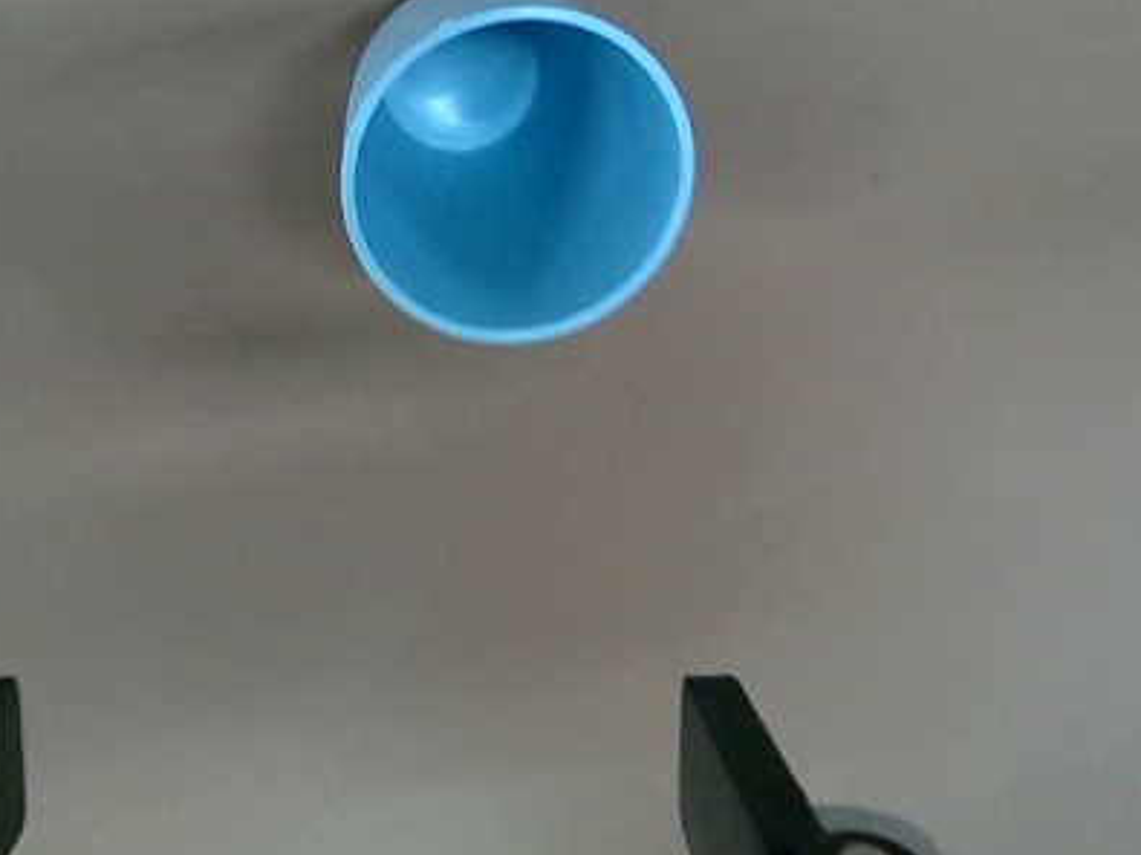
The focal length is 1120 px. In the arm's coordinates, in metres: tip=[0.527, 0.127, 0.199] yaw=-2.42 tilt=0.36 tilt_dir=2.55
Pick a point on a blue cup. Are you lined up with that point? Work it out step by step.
Blue cup: pixel (515, 163)
Where the gripper would land: (327, 197)
Error right in the image ~ 0.057 m
Error up in the image ~ 0.015 m
Image right, in the arm's axes = (cos(yaw), sin(yaw)) = (cos(-2.42), sin(-2.42)) = (-0.751, -0.661)
Image up, in the arm's axes = (-sin(yaw), cos(yaw)) = (0.661, -0.751)
Move = error right * image right + error up * image up = 0.057 * (-0.751, -0.661) + 0.015 * (0.661, -0.751) = (-0.033, -0.049) m
Goal = tip + move = (0.527, 0.127) + (-0.033, -0.049) = (0.494, 0.078) m
Distance to move = sqrt((-0.033)**2 + (-0.049)**2) = 0.059 m
Lined up (within 0.02 m)? 0.059 >= 0.02, so no
